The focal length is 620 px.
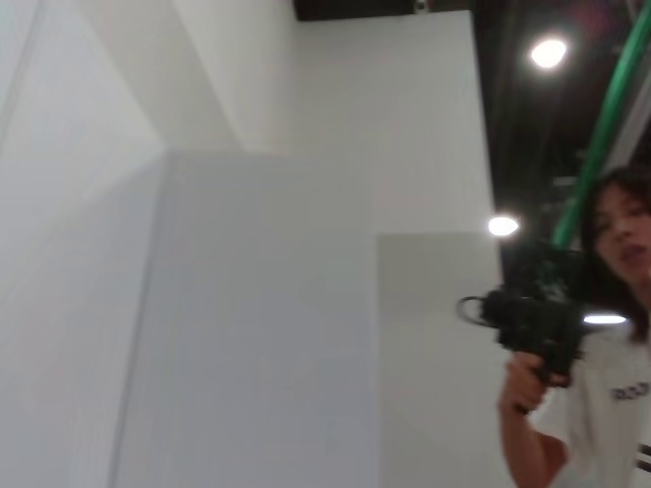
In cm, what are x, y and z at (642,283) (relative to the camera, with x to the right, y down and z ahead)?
(58.5, 6.6, 113.2)

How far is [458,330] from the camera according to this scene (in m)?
1.902

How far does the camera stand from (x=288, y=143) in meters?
2.292

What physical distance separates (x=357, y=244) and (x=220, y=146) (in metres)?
0.623

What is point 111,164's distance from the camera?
37.65 inches

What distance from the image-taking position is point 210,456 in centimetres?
91.7

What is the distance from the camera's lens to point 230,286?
3.454 ft

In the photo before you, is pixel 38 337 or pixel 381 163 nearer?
pixel 38 337

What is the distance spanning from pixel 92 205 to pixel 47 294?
16.5cm

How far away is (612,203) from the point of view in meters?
1.190

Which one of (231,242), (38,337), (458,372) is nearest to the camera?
(38,337)

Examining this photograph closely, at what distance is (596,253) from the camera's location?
48.94 inches

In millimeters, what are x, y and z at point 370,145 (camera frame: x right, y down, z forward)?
(192, -374, 2286)

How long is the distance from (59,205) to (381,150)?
1.593m

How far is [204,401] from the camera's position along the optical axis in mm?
959

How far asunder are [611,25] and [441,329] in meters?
2.410

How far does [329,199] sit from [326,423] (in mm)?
405

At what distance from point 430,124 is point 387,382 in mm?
996

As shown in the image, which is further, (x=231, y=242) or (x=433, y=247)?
(x=433, y=247)

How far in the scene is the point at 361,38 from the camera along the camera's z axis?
8.400 ft

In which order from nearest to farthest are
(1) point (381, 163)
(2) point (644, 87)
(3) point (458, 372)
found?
(3) point (458, 372) → (1) point (381, 163) → (2) point (644, 87)

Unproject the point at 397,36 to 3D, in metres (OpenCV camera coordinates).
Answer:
(0.321, -0.865, 2.550)
